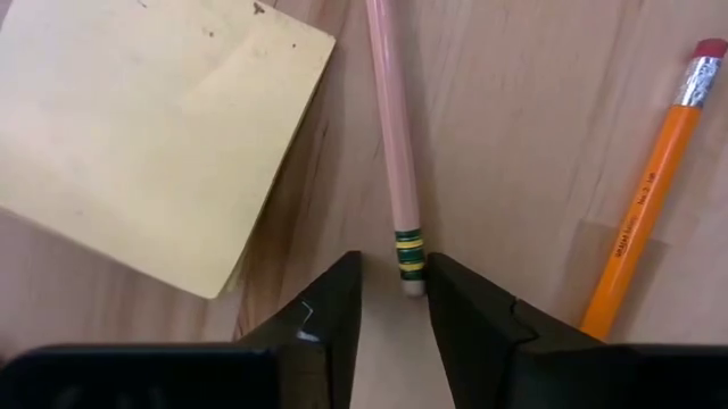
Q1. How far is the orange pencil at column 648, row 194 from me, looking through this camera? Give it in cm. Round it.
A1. Roughly 11 cm.

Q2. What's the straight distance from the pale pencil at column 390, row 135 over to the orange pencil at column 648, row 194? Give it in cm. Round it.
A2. Somewhere around 8 cm.

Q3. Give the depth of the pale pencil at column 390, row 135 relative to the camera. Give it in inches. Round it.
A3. I'd estimate 4 in.

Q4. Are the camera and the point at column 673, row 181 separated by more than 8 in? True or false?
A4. false

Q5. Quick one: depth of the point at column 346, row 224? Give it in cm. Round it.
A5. 11 cm from the camera.

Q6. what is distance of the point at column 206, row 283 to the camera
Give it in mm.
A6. 91 mm.

